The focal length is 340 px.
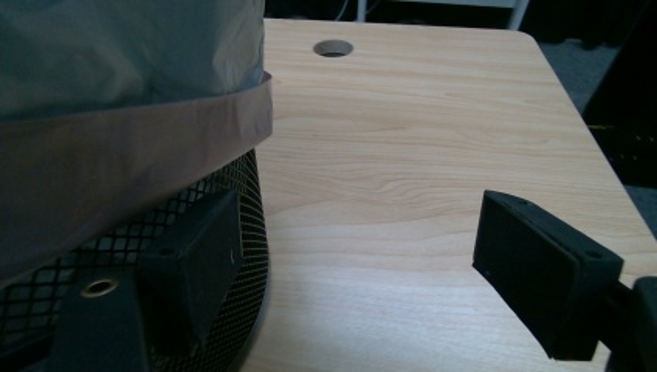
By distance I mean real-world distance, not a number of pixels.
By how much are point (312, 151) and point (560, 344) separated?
23.3cm

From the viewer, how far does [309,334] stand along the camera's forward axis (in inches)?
7.16

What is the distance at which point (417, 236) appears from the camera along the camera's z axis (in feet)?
0.737

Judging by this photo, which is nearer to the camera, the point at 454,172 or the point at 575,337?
the point at 575,337

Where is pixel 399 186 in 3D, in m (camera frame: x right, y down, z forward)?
(0.054, 0.001, 0.255)

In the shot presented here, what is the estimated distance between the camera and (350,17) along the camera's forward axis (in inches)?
75.64

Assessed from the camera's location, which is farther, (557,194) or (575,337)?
(557,194)

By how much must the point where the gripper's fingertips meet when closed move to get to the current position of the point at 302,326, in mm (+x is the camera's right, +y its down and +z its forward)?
(-23, 71, 72)

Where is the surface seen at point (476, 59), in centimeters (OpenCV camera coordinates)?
(17.3, -14.7, 39.0)

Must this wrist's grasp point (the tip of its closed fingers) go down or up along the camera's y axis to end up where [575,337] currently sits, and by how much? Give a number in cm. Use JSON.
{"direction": "down", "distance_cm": 2.4}

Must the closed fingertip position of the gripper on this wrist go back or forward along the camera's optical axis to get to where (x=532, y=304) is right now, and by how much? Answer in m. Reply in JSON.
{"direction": "back", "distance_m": 0.037}

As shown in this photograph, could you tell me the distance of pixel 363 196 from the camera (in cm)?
24.9

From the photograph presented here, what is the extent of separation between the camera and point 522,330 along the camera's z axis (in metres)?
0.181

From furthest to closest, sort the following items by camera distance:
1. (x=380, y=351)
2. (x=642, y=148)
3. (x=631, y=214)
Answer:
(x=642, y=148) → (x=631, y=214) → (x=380, y=351)

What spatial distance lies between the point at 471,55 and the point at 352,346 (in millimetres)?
362

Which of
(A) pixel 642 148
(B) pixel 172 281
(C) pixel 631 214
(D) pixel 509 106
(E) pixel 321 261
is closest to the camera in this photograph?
(B) pixel 172 281

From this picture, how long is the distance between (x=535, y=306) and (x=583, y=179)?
0.789ft

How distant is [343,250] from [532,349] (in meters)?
0.115

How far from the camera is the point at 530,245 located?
76mm

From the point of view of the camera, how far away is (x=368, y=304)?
0.634 ft

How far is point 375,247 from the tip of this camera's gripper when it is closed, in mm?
114

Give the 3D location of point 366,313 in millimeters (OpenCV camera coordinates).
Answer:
(22, 72, 189)

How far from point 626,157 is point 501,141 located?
1234 millimetres

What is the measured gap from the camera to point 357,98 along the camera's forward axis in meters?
0.338

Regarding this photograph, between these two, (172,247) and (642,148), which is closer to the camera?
(172,247)

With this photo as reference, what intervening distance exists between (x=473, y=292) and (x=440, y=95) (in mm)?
211

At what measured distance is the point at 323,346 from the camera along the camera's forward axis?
0.178m
